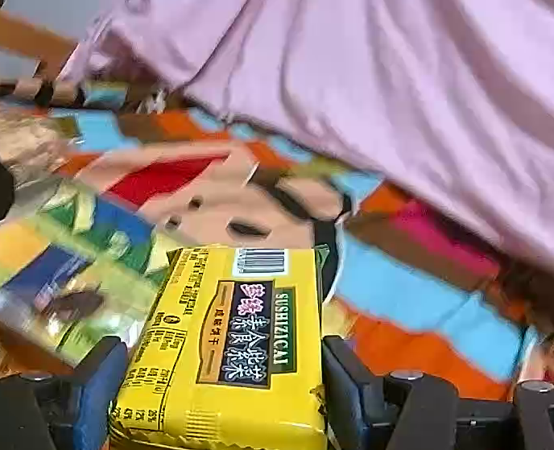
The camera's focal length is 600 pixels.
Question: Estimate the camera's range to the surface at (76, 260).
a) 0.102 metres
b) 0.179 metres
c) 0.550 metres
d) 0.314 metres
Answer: c) 0.550 metres

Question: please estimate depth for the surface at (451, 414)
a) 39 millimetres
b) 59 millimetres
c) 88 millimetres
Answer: c) 88 millimetres

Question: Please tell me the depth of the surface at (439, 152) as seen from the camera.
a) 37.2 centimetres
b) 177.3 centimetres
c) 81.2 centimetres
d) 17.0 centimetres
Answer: c) 81.2 centimetres

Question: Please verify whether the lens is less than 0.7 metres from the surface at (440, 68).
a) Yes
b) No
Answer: b) No

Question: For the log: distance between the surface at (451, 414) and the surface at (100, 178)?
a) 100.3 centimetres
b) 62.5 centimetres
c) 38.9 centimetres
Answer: b) 62.5 centimetres

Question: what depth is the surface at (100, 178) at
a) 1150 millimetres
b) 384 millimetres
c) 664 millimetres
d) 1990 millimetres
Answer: c) 664 millimetres

